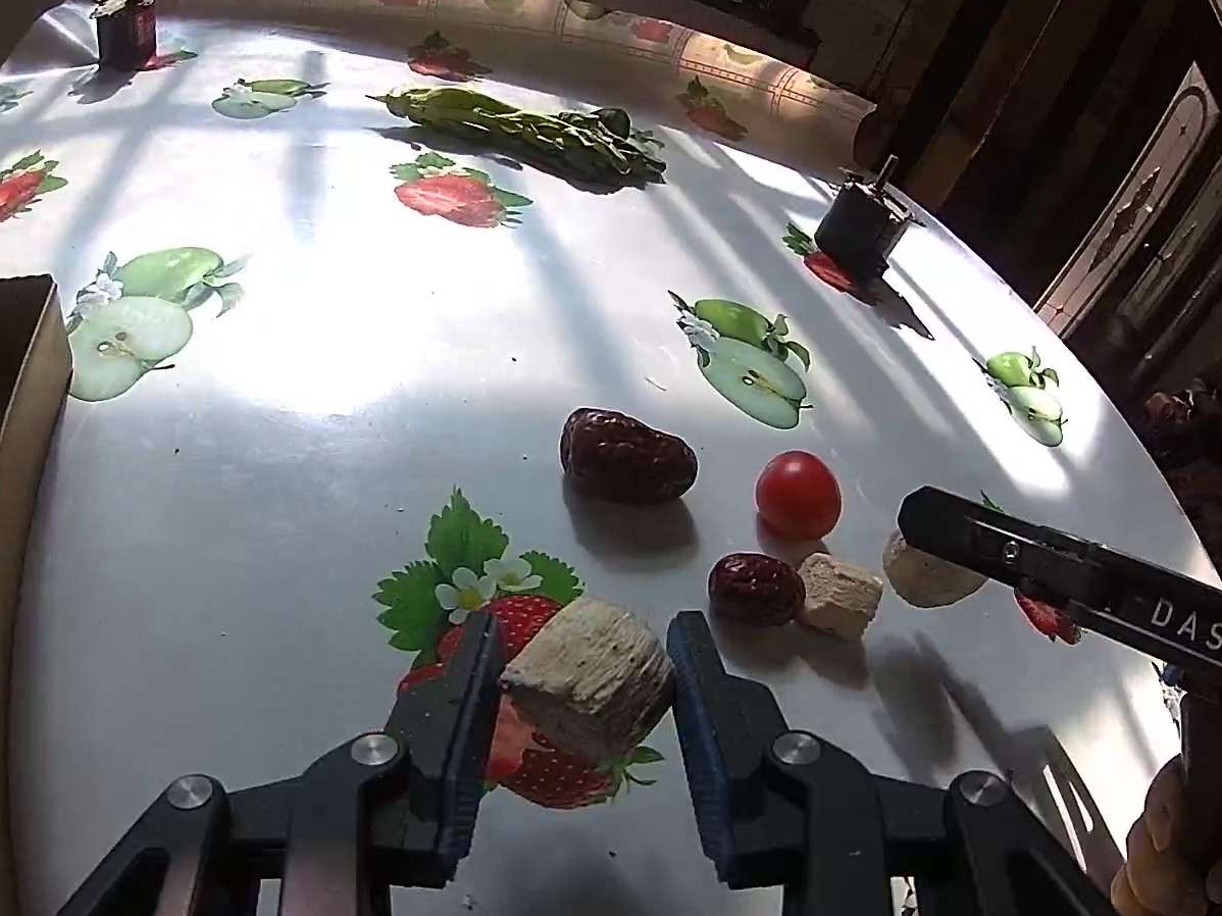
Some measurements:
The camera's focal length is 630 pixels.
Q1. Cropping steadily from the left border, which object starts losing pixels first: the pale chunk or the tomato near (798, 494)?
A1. the pale chunk

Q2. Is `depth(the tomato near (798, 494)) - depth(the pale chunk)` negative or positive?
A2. positive

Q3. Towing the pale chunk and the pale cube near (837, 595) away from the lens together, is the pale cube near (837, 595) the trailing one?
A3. no

